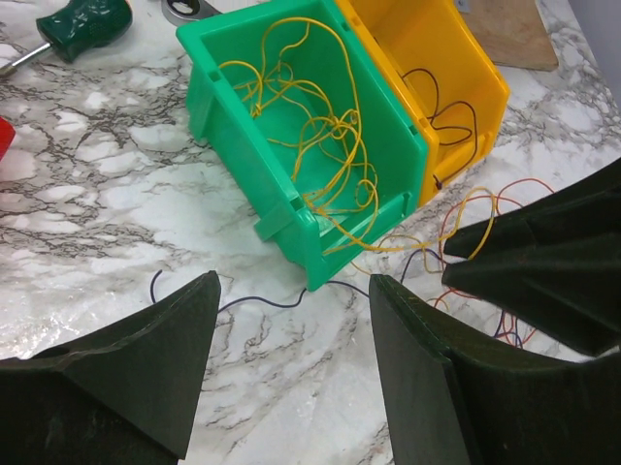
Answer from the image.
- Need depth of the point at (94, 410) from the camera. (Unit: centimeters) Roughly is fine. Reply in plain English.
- The point at (94, 410) sits 6 cm from the camera.
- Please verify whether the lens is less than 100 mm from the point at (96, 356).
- Yes.
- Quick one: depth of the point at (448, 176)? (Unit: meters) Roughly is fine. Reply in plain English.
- The camera is separated from the point at (448, 176) by 0.33 m.
